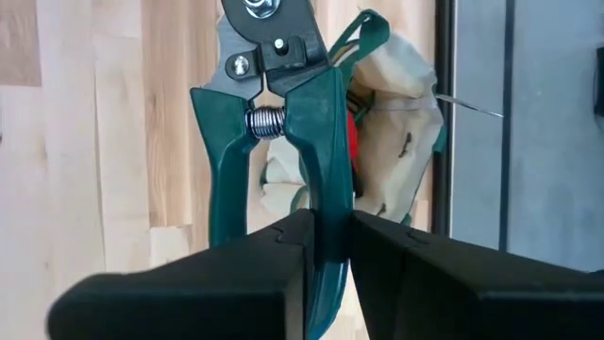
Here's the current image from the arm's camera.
What's the range from the camera to the shears at (328,204)? -> 0.09m
What's the range from the camera to the surface at (577,99)? -> 2.06m
What's the range from the camera to the surface at (493,26)? -> 1.72m
What's the range from the camera to the surface at (562,199)? -> 2.04m
What's the range from the camera to the surface at (545,16)? -> 1.89m
What's the range from the camera to the surface at (421,27)? -> 0.45m
